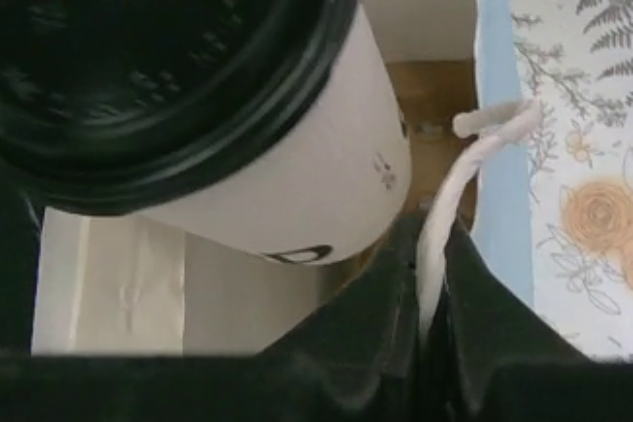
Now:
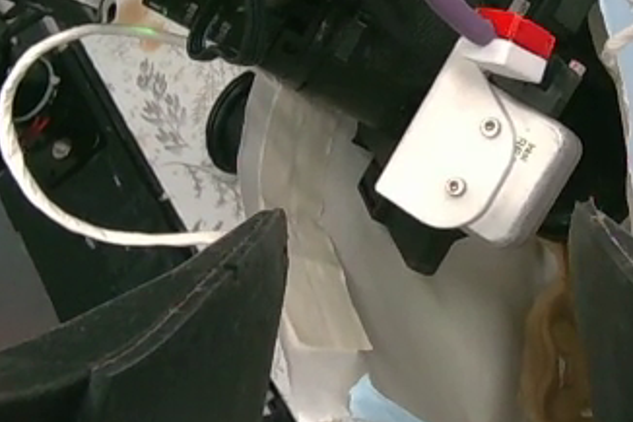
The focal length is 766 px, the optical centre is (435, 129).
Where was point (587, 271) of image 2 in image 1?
on the gripper
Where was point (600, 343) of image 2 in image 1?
on the gripper
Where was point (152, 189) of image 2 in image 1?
hidden
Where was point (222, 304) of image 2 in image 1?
on the gripper
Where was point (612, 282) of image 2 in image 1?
on the gripper
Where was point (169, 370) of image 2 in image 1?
on the gripper
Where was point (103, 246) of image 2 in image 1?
out of view
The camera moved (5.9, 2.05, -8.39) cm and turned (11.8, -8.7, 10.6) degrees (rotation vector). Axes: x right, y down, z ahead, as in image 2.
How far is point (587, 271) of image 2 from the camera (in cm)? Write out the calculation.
Same point in image 1: it moves with the camera, so can't triangulate
Depth: about 13.5 cm
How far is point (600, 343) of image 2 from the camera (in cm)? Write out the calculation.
Same point in image 1: it moves with the camera, so can't triangulate
Depth: about 12.4 cm
